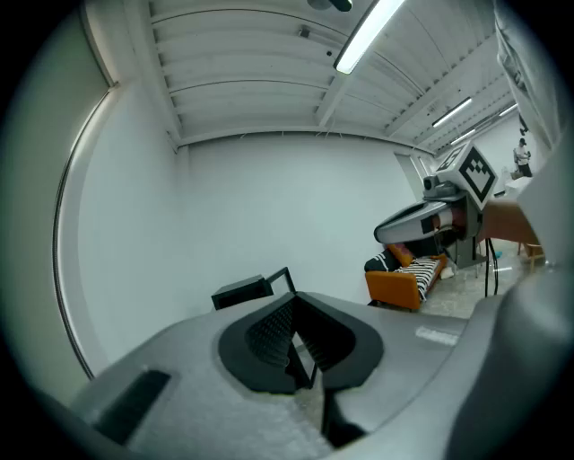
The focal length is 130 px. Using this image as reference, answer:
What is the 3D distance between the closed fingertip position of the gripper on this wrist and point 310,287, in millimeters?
1394

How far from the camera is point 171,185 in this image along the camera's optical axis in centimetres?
104.8

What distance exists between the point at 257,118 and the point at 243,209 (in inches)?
48.65

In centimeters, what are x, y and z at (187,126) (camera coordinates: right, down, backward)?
(-119.9, -122.1, -115.5)

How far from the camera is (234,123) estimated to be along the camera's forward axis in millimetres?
1394

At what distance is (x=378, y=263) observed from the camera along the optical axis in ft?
5.250

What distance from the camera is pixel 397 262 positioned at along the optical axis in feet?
5.273

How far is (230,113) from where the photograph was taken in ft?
4.103

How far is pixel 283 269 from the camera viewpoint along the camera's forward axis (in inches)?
45.54

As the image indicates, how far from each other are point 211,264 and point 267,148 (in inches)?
58.81

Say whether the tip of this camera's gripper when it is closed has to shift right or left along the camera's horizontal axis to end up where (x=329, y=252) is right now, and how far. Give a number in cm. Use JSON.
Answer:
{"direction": "right", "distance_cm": 45.6}

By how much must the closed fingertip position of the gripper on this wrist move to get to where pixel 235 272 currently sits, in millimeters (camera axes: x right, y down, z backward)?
(-508, 357, -1078)

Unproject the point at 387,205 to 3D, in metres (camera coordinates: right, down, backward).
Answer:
(1.631, -0.389, -1.929)

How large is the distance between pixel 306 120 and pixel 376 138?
5.861ft

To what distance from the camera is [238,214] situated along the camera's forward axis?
1.309 meters

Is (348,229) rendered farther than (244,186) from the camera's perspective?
Yes

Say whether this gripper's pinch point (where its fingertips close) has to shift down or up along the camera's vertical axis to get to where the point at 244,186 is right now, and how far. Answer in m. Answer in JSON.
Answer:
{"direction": "up", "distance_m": 0.512}

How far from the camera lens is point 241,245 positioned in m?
1.256

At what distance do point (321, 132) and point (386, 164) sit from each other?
1441 mm

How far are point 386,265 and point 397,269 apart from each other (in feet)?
0.619

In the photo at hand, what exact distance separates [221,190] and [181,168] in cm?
56.0

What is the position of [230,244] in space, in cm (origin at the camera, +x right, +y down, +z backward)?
(-56.0, 15.2, -122.6)

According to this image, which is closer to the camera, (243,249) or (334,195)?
(243,249)

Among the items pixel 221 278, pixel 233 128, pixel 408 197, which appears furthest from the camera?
pixel 408 197

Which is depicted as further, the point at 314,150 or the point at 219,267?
the point at 314,150

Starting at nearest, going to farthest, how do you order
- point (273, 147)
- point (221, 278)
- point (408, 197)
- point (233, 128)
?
1. point (221, 278)
2. point (233, 128)
3. point (273, 147)
4. point (408, 197)

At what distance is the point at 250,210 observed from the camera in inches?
53.26
